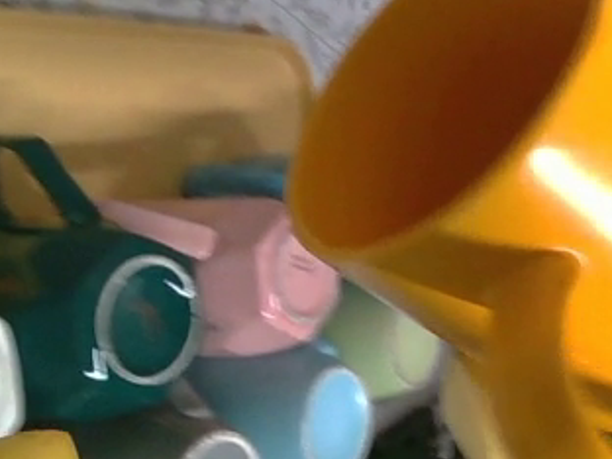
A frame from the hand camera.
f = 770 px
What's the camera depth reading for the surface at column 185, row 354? About 11.9 inches.
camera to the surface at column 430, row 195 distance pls About 7.2 inches.
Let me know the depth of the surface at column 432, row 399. About 25.4 inches.
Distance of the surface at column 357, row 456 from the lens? About 15.9 inches.
